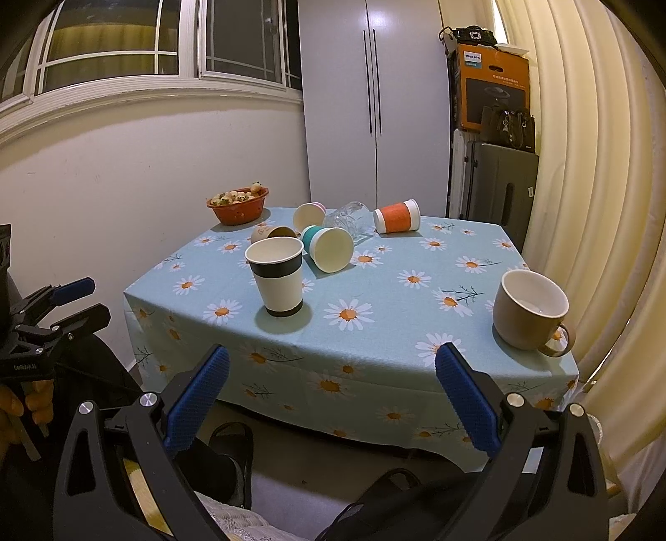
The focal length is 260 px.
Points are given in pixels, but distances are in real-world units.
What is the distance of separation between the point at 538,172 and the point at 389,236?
3.409 ft

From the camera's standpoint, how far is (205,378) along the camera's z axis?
8.3 cm

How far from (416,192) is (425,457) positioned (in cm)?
160.1

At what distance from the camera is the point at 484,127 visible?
1015mm

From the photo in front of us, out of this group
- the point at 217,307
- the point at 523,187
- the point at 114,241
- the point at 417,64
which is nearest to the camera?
the point at 217,307

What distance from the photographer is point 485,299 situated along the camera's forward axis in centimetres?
34.1

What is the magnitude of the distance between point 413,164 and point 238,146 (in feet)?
3.692

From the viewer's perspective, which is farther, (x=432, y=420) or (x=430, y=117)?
(x=430, y=117)

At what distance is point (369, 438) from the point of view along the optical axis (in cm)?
37.2

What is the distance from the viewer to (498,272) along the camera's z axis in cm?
40.2

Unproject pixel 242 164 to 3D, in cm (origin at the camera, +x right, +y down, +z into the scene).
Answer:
(-45.1, -52.9, 115.0)

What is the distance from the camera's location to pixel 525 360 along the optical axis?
232 mm

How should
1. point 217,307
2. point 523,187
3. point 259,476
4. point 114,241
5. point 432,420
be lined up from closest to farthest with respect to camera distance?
point 432,420
point 217,307
point 259,476
point 114,241
point 523,187

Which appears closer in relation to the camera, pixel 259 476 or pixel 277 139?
pixel 259 476

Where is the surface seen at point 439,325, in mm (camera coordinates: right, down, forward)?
(138, 71, 307)

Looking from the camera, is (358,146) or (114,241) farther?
(358,146)

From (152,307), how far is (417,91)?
1766 millimetres

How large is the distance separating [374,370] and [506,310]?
169mm

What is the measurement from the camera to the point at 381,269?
436 millimetres

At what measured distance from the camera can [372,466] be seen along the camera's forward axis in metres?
0.474

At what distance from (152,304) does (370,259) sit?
16.21 inches

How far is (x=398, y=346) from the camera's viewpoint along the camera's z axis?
28.4 cm

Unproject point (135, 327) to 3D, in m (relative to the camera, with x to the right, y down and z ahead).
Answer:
(-0.421, 0.119, 0.419)
